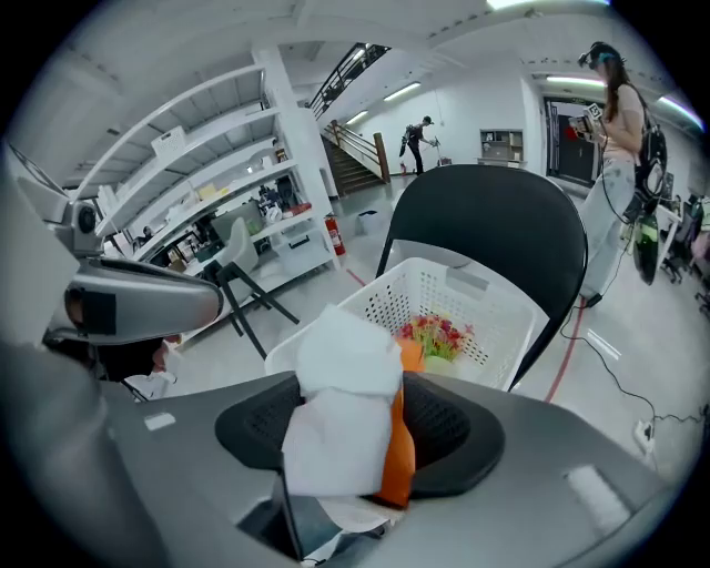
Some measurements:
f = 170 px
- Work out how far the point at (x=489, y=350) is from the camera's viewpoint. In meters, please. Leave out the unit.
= 0.27
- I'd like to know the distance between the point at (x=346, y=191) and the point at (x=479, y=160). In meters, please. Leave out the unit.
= 2.93
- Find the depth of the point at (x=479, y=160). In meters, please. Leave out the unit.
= 2.32
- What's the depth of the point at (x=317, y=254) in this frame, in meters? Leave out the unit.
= 1.45
